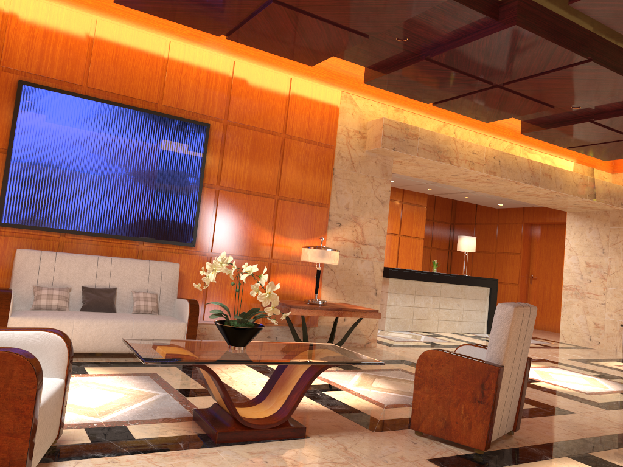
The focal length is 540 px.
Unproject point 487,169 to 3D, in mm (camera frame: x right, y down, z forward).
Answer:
(2735, -664, 8400)

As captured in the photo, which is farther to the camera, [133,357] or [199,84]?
[199,84]

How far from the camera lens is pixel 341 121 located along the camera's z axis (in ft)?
24.3

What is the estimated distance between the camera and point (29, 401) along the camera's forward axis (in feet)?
7.32

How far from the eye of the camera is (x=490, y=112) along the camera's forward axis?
7.05 metres

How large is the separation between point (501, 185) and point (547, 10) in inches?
188

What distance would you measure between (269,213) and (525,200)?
616 centimetres

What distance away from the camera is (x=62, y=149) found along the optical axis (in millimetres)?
5498

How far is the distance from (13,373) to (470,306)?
982cm

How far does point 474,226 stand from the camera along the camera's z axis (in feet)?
50.6

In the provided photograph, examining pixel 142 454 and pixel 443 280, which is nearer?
pixel 142 454

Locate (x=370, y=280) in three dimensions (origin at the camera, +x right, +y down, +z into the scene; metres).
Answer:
(0.84, 0.97, 7.62)

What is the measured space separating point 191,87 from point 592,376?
20.5 feet

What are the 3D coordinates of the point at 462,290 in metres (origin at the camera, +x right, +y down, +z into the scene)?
(3.02, 1.58, 10.78)

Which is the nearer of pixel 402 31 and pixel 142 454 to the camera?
pixel 142 454

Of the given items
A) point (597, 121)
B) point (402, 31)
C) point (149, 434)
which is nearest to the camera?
point (149, 434)

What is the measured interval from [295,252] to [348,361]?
3.55 m

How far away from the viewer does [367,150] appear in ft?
24.9

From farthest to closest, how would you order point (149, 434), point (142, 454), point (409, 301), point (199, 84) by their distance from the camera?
point (409, 301) → point (199, 84) → point (149, 434) → point (142, 454)

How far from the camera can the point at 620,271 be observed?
10.4 metres

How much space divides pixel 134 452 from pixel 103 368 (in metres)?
2.01

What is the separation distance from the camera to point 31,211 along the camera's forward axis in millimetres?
5338

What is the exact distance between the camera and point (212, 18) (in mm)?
5093
